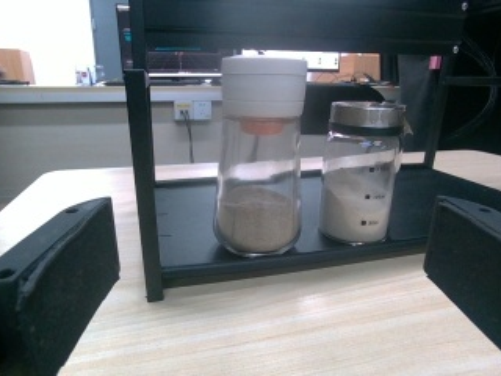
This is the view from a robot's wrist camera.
Prompt: If this photo were flipped horizontally, which side of the white-capped jar near <260, 157> would the steel-capped jar near <362, 171> appear on, left or right?
Response: left

Prompt: If the robot exchanged the positions of the steel-capped jar near <362, 171> and the white-capped jar near <260, 157>, would the steel-capped jar near <362, 171> appear on the right or left of the white-capped jar near <260, 157>?
Response: left

